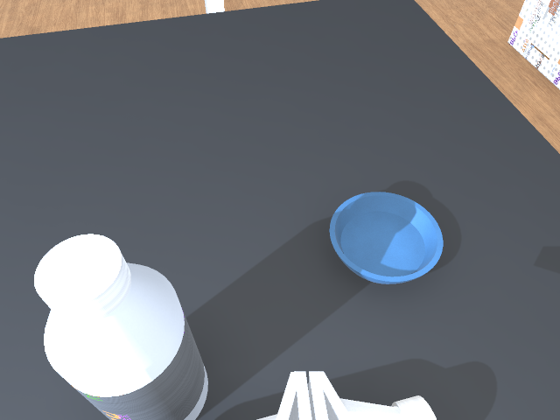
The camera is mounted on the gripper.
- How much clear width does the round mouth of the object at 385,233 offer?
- 7.1 centimetres
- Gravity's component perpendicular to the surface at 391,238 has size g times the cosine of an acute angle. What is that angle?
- 0 degrees
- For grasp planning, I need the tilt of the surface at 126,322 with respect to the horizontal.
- 60 degrees
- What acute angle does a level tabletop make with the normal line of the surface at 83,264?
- 90 degrees
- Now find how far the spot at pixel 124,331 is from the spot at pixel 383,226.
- 21.5 centimetres
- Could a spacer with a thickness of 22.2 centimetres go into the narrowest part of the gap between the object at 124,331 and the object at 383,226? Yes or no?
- no
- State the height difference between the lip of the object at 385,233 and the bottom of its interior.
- 1.2 centimetres
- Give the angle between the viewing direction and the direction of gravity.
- 40 degrees
